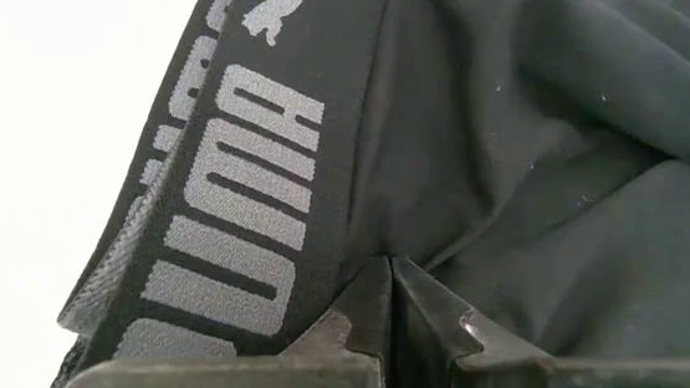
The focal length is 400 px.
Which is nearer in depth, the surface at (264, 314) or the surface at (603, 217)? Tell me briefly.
The closer one is the surface at (264, 314).
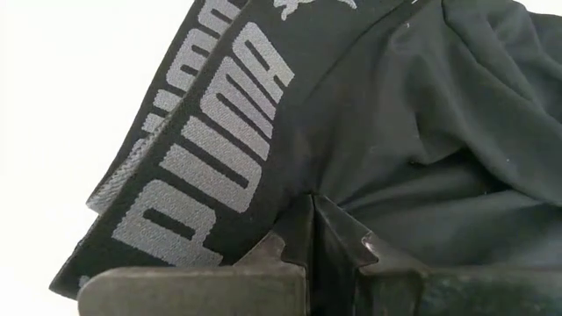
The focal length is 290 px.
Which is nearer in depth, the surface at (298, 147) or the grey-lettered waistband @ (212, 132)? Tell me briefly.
The closer one is the grey-lettered waistband @ (212, 132).
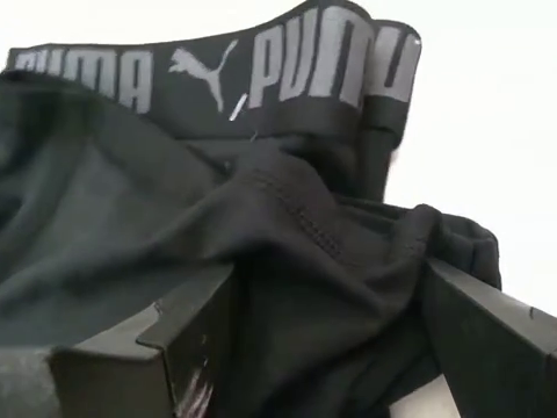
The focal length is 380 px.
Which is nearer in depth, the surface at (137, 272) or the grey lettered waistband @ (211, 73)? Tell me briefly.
The closer one is the surface at (137, 272).
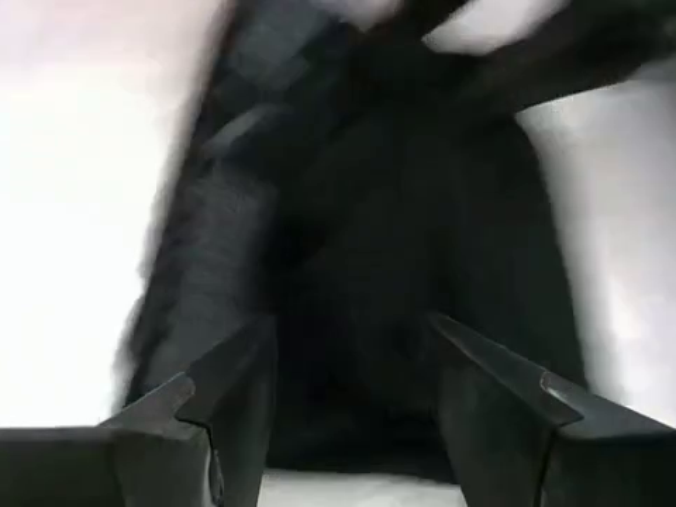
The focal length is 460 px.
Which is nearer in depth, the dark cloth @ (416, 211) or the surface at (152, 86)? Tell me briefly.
The closer one is the surface at (152, 86).
